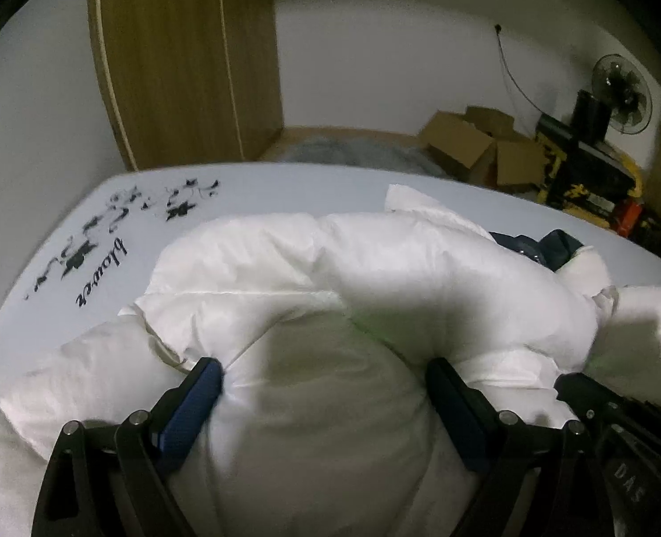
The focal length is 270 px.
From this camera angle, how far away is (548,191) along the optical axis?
97.1 cm

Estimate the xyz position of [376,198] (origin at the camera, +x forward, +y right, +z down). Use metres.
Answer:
(0.272, 0.047, -0.072)

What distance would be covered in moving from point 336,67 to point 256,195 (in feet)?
4.258

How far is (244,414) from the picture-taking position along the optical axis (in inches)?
3.35

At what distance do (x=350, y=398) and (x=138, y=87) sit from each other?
2.372 feet

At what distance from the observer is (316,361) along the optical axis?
0.098m

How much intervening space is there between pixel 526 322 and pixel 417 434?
6.3 centimetres

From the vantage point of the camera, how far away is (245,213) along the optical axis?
262 mm

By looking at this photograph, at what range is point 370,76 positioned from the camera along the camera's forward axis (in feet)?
3.769

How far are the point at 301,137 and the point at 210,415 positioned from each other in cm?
153.3

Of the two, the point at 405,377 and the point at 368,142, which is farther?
the point at 368,142

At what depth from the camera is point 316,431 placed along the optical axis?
0.081 meters

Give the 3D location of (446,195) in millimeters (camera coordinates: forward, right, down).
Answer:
(278, 129, -83)

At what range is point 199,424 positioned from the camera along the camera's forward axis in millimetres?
77

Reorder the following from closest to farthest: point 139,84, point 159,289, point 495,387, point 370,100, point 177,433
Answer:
point 177,433 → point 495,387 → point 159,289 → point 139,84 → point 370,100

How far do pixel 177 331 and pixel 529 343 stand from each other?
15.6 centimetres

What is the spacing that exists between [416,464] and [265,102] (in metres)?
1.417

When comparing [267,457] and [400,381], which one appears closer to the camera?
[267,457]

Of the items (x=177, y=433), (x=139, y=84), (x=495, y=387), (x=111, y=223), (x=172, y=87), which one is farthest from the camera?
(x=172, y=87)

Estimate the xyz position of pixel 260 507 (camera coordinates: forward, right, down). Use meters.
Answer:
(0.058, -0.022, 0.074)

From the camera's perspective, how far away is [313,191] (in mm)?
283

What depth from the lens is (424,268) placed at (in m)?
0.098

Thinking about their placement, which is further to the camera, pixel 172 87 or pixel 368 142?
pixel 368 142
